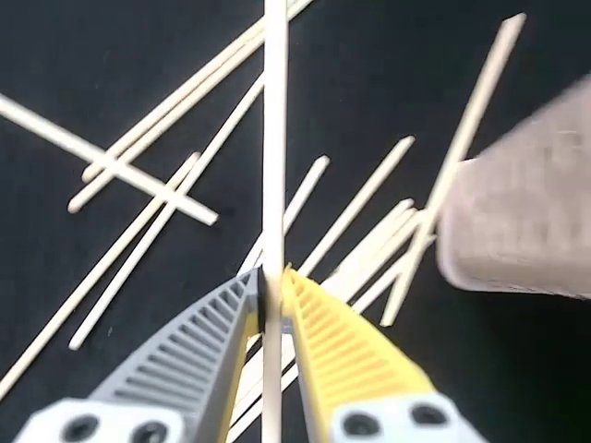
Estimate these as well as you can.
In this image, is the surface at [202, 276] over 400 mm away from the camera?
no
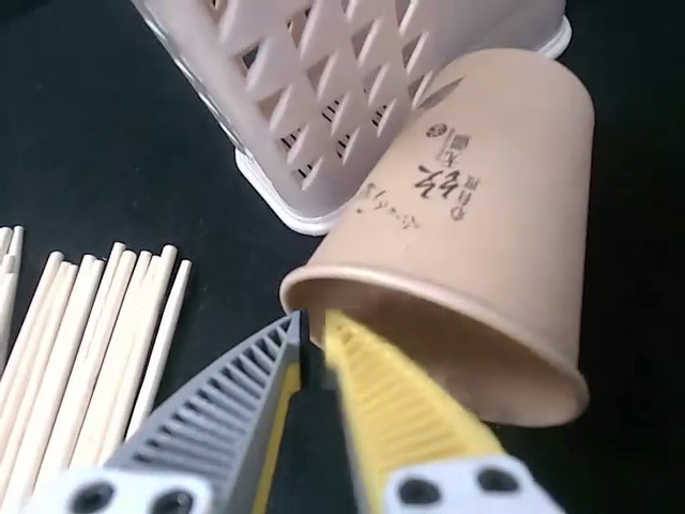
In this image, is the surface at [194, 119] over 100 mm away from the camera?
yes
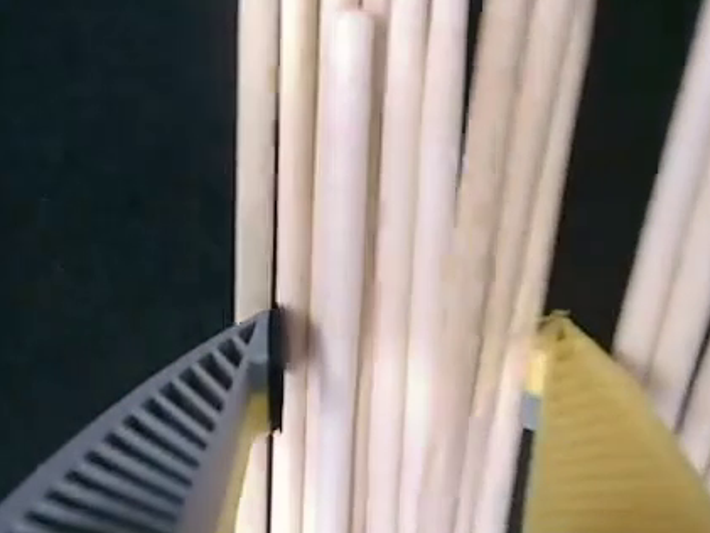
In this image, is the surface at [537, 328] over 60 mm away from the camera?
yes
